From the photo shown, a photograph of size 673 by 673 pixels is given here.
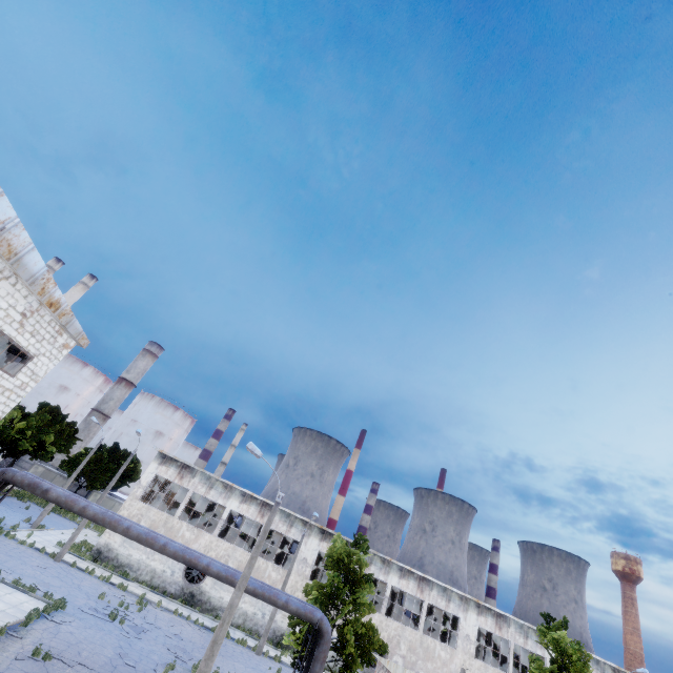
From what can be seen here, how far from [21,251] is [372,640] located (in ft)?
73.6

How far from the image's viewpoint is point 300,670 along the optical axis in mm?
14930

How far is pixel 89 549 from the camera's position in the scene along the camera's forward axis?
104 ft

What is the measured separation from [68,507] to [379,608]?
160 feet

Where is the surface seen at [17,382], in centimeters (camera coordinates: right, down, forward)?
(-1312, 188, 1384)

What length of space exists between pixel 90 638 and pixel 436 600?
30810mm

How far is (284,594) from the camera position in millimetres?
16062

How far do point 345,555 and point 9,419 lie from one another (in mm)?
38557

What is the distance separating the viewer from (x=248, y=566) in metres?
13.5

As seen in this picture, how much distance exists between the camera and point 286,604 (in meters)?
15.7

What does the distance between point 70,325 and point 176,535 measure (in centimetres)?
2569

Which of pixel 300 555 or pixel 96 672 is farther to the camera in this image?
pixel 300 555

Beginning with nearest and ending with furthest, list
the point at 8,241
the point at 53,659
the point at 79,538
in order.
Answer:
the point at 8,241 → the point at 53,659 → the point at 79,538

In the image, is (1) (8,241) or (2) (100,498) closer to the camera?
(1) (8,241)

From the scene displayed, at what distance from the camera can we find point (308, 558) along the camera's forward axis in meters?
33.3

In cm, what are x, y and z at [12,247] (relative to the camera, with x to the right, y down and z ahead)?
(-1041, -285, 1080)

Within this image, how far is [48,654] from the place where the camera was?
13.9 m

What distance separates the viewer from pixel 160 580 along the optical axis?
29.8m

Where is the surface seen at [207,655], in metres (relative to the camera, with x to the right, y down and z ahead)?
(-4.58, 11.36, 11.98)

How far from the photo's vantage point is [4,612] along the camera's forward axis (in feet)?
52.0

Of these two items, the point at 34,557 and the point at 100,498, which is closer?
the point at 34,557

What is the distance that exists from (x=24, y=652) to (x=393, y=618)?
108ft

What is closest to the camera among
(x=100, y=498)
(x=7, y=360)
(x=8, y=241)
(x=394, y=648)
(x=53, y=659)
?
(x=8, y=241)
